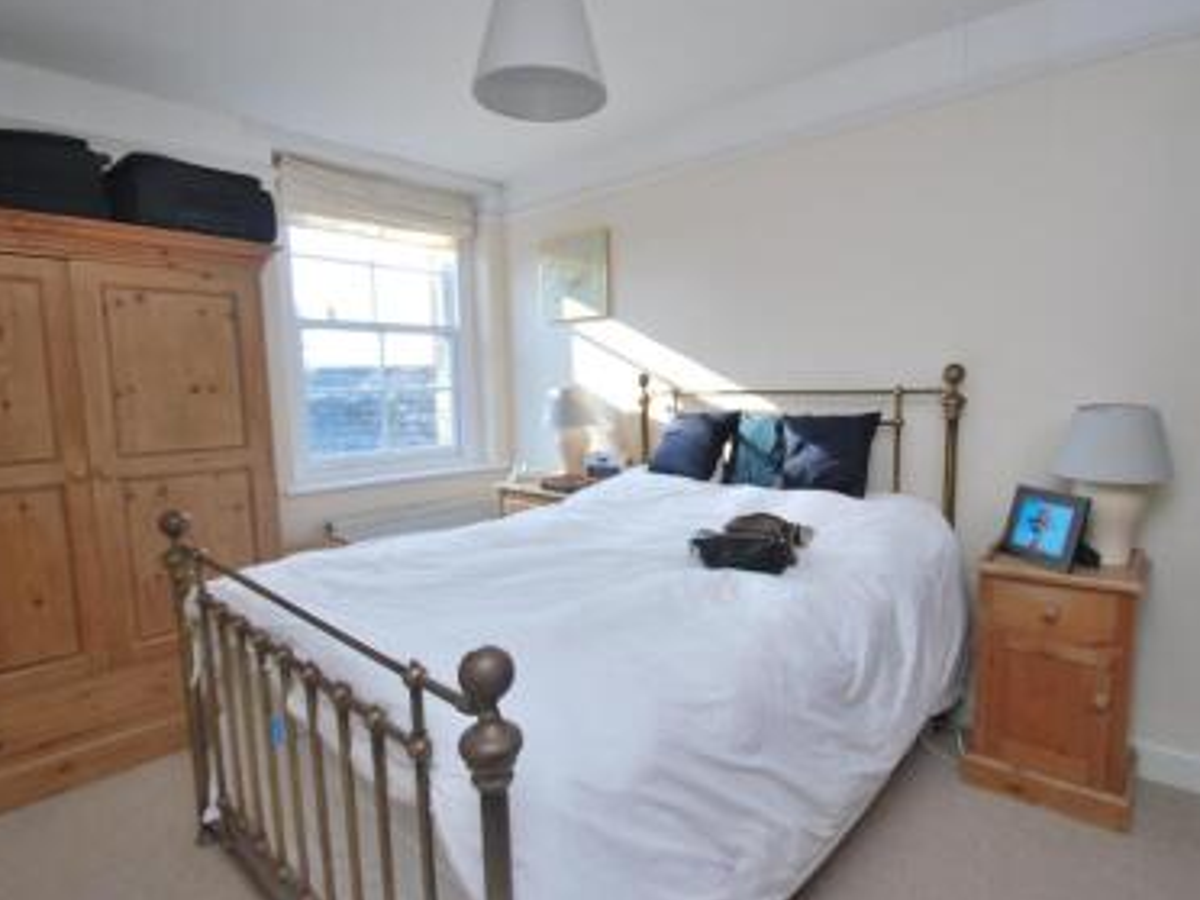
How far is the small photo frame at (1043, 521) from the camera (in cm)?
204.5
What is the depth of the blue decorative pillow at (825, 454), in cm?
246.4
